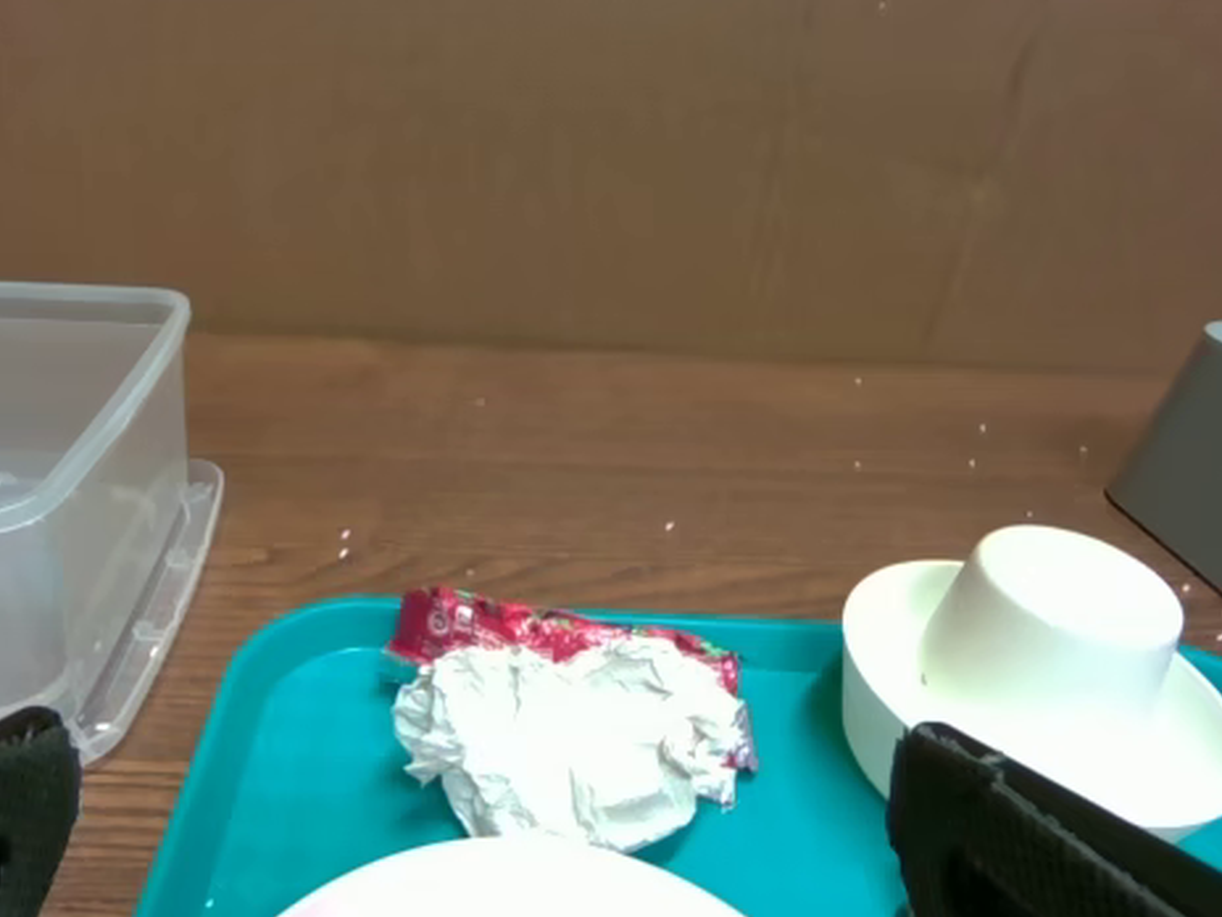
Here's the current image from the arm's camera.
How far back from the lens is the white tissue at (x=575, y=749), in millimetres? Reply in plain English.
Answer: From the lens, the white tissue at (x=575, y=749) is about 253 millimetres away.
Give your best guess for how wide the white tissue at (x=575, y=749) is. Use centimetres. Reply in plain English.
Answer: The true width of the white tissue at (x=575, y=749) is 5.2 centimetres.
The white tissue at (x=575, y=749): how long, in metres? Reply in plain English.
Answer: The maximum extent of the white tissue at (x=575, y=749) is roughly 0.103 metres.
